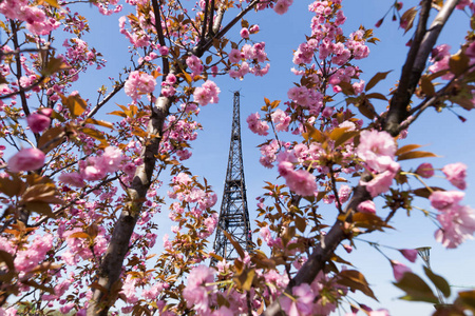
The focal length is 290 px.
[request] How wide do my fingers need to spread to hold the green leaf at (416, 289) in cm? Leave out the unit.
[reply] 2.9
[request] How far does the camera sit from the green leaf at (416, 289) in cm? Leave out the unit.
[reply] 35.3
